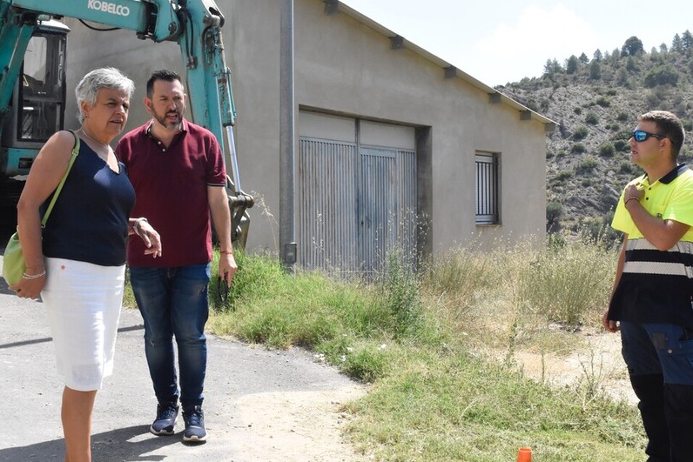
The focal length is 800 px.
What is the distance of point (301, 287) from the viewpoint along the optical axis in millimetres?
8779

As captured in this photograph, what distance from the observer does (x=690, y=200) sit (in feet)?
13.0

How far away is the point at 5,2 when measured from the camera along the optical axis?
1081 centimetres

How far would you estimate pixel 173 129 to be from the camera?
4.69 m

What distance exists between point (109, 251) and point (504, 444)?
2.83 metres

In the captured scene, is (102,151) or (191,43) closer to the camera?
(102,151)

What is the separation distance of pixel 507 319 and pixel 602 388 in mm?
3420

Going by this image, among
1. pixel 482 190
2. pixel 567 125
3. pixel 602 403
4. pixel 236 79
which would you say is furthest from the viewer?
pixel 567 125

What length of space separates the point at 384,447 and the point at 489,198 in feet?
43.2

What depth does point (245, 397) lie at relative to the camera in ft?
19.7

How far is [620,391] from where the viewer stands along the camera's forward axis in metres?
6.47

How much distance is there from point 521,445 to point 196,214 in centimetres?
248

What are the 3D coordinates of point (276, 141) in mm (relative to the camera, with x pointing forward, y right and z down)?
(11910, -1037, -1329)

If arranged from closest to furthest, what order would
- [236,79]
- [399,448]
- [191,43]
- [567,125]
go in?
1. [399,448]
2. [191,43]
3. [236,79]
4. [567,125]

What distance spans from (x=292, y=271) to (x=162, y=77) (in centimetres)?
501

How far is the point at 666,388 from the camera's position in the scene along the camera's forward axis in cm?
400

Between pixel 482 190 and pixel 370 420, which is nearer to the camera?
pixel 370 420

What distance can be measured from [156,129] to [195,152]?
0.85 feet

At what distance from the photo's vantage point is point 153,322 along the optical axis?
4.75 metres

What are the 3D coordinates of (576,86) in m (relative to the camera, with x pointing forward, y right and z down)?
(49.28, 14.33, -8.99)

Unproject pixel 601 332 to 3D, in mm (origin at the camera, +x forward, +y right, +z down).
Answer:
(9523, 3051, 1221)

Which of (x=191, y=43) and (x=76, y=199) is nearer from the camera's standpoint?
(x=76, y=199)

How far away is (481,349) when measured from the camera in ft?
26.4
